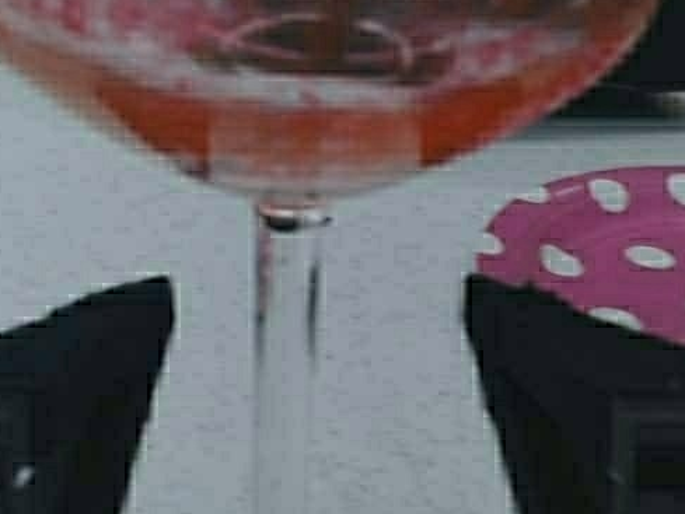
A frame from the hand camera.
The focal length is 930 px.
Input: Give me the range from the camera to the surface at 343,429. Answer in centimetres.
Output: 23.5 centimetres.
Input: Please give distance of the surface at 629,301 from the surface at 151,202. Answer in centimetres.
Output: 17.5 centimetres.
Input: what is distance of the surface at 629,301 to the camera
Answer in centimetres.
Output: 29.2 centimetres.
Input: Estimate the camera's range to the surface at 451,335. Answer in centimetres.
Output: 27.5 centimetres.
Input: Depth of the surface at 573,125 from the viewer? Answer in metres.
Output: 0.436 metres.
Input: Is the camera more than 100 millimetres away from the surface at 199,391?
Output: Yes.
